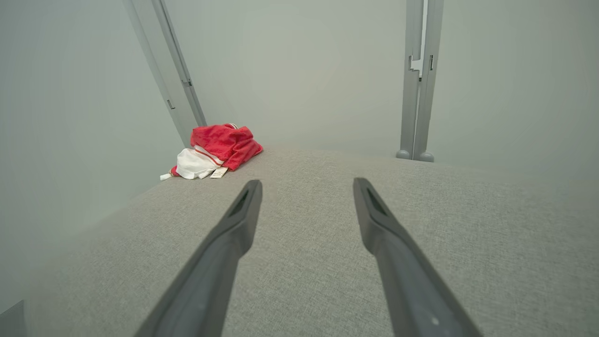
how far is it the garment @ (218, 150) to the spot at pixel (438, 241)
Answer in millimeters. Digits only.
402

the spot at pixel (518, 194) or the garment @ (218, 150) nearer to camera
spot at pixel (518, 194)

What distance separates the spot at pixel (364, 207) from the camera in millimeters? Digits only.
92

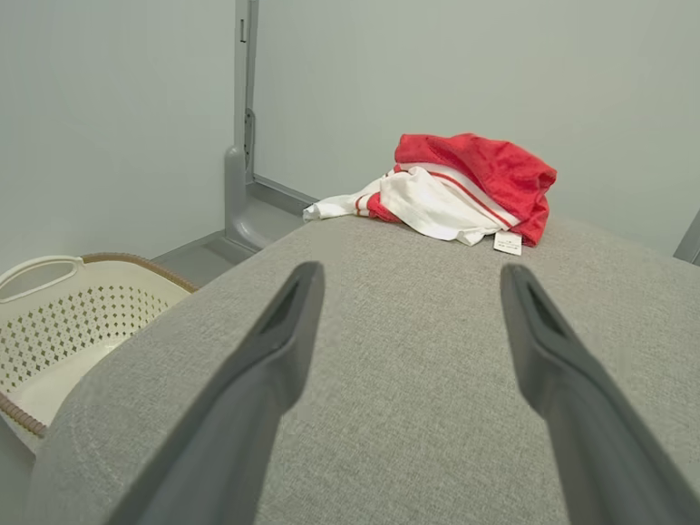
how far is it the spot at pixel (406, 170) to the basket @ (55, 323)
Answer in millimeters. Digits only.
534

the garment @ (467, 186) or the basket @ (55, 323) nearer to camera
garment

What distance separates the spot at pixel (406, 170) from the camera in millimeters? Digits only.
476

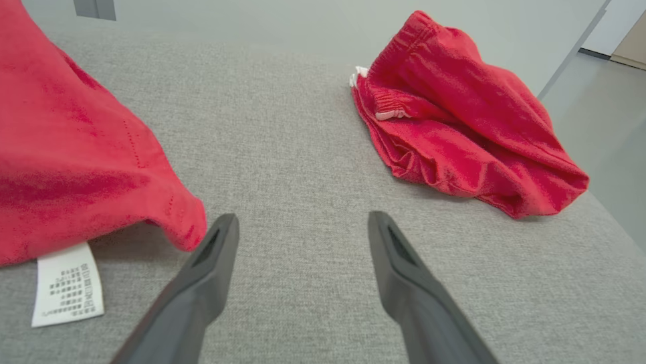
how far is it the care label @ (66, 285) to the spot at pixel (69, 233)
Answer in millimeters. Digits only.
22

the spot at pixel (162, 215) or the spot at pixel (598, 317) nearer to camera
spot at pixel (162, 215)

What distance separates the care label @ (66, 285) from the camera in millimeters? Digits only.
124

